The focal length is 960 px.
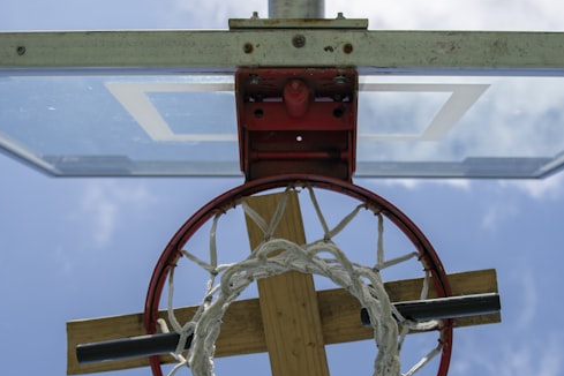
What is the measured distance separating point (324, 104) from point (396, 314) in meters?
0.65

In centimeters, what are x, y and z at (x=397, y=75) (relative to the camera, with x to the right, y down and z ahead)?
(31, -30, 260)

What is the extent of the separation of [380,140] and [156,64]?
3.20 feet

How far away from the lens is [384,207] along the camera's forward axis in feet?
9.56

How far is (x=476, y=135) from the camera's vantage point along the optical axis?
3189mm

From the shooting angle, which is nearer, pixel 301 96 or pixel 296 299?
pixel 301 96

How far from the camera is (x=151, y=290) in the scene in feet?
9.82

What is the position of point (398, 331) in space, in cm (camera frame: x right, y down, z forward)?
(34, 42, 281)

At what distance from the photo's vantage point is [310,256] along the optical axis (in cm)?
282

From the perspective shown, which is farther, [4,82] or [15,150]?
[15,150]

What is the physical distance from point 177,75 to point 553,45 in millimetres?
986

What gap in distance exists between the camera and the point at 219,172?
3493mm

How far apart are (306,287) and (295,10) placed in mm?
916

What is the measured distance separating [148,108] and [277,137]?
0.42 meters

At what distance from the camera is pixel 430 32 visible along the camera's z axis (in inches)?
97.8

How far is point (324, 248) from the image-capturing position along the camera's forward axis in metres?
2.84

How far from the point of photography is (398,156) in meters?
3.33

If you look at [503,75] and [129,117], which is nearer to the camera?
[503,75]

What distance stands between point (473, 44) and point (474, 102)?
0.44m

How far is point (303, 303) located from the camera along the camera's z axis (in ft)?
10.6

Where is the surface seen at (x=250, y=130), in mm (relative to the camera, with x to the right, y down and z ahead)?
(-91, -166, 2832)
